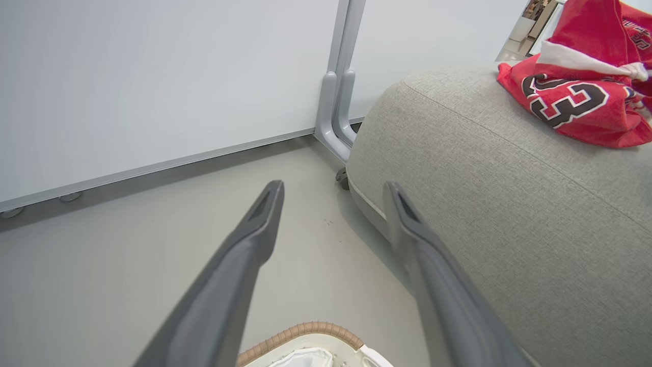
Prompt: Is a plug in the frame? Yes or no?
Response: No

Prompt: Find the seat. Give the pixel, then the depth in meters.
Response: column 483, row 178, 0.306 m

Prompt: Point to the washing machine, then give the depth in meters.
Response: Not in this picture

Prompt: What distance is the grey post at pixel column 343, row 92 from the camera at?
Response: ~0.667 m

